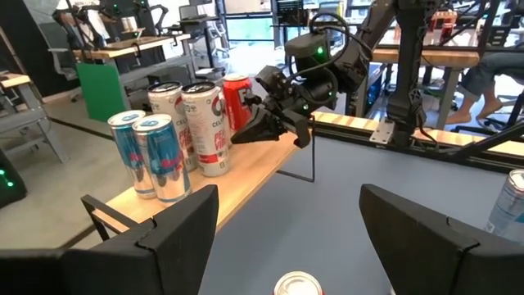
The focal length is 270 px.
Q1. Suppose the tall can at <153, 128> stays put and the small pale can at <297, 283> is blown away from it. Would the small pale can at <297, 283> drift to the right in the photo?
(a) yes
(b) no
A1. a

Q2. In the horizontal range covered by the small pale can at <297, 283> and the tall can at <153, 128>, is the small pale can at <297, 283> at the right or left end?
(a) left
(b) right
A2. b

